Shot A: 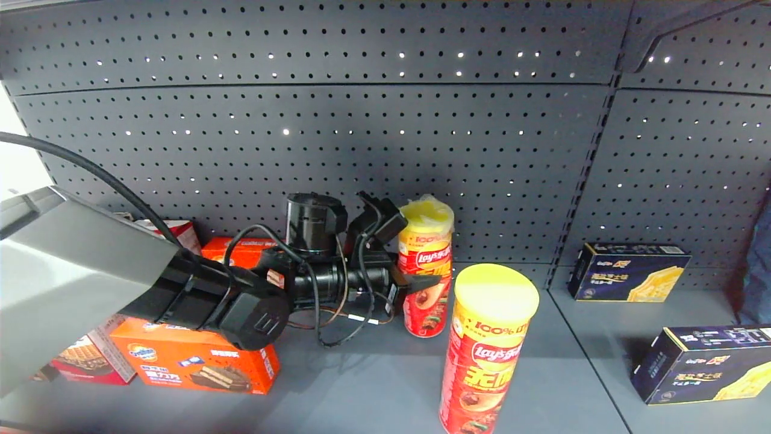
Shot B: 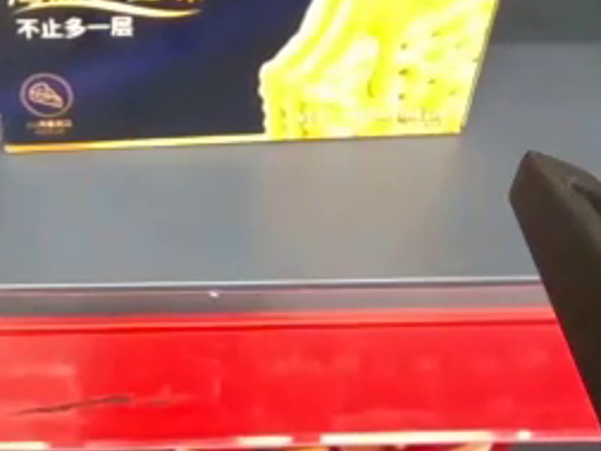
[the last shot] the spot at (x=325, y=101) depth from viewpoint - 0.28 meters.
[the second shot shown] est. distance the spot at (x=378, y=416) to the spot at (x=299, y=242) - 0.06 meters.
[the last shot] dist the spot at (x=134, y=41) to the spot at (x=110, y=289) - 0.08 meters.
